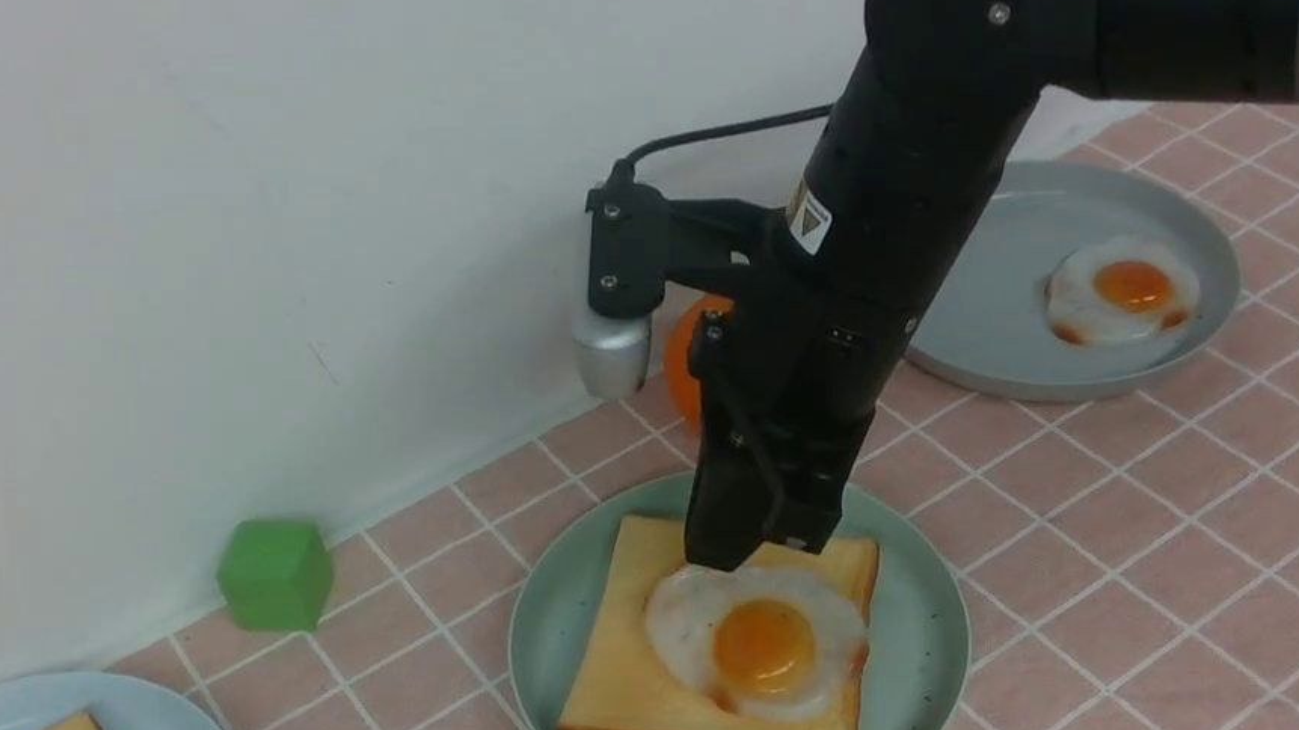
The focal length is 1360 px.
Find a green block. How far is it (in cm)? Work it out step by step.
Location: (276, 566)
Edge pixels: (217, 573), (332, 576)
Apparent size = sqrt((332 - 217)^2 + (576 - 573)^2) = 115 px
True size: about 5.2 cm
Depth = focal length * true size / apparent size = 1360 * 5.2 / 115 = 61.5 cm
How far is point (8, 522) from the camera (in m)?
0.546
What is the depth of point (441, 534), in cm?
64.4
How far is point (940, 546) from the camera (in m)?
0.606
